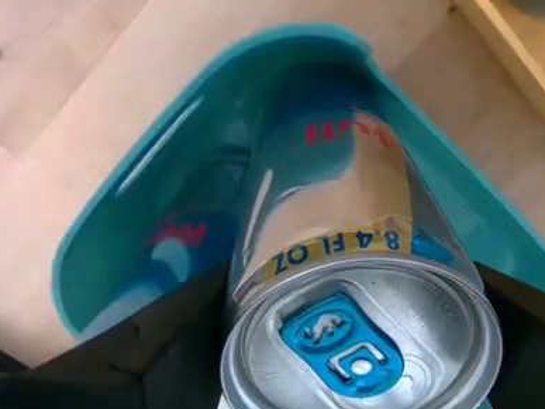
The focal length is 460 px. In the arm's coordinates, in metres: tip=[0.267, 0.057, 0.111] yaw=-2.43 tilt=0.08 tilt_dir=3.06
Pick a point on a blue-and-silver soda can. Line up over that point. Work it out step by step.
Blue-and-silver soda can: at (347, 296)
Where the gripper would land: (357, 281)
Error right in the picture: about -0.006 m
Error up in the picture: about 0.014 m (measured parallel to the ground, though from here the point appears below the landing spot)
Picture right, in the arm's axes = (cos(yaw), sin(yaw)) = (cos(-2.43), sin(-2.43)) = (-0.757, -0.653)
Picture up, in the arm's axes = (-sin(yaw), cos(yaw)) = (0.653, -0.757)
Move = error right * picture right + error up * picture up = -0.006 * (-0.757, -0.653) + 0.014 * (0.653, -0.757) = (0.014, -0.007) m
Goal = tip + move = (0.267, 0.057) + (0.014, -0.007) = (0.281, 0.050) m
Length of the move = sqrt(0.014^2 + (-0.007)^2) = 0.016 m
Lined up to begin with (within 0.02 m)? 0.016 < 0.02, so yes
